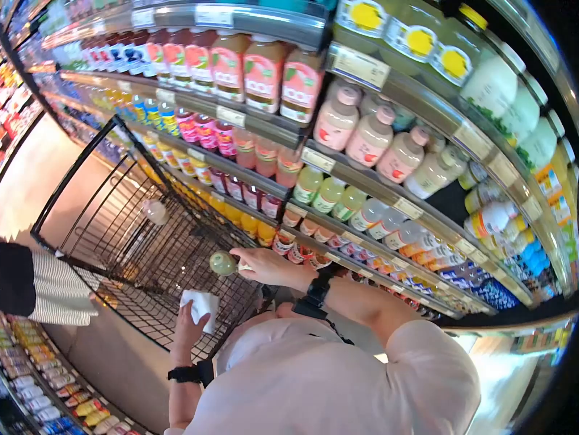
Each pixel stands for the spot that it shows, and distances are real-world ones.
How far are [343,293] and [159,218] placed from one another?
1.984 feet

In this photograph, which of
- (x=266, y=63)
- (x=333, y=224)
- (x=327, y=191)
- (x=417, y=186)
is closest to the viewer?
(x=266, y=63)

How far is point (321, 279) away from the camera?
1.330ft

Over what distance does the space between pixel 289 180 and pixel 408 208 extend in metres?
0.318

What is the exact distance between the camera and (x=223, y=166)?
2.057 ft

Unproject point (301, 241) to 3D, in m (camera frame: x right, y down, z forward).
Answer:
(0.053, 0.105, 0.966)

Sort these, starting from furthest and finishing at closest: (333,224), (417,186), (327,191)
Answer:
(333,224)
(327,191)
(417,186)

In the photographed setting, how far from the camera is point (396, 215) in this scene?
55.7 cm

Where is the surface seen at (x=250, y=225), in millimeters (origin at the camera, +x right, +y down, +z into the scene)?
(-183, 38, 1049)

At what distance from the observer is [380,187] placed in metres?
0.419

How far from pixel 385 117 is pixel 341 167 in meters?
0.140

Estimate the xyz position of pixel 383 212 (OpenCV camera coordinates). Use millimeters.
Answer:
(254, -11, 562)

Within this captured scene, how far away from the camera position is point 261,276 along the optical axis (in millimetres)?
427

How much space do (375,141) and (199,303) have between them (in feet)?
2.067

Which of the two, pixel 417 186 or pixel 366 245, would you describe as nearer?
pixel 417 186

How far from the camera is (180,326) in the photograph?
41.4 cm

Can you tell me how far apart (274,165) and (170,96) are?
0.321 m

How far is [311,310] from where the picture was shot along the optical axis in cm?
41.5

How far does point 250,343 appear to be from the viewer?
1.316 feet

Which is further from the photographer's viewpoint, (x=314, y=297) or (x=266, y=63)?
(x=314, y=297)

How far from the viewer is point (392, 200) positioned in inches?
16.73

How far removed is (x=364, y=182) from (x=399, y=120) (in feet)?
0.586

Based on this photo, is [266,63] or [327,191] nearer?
[266,63]
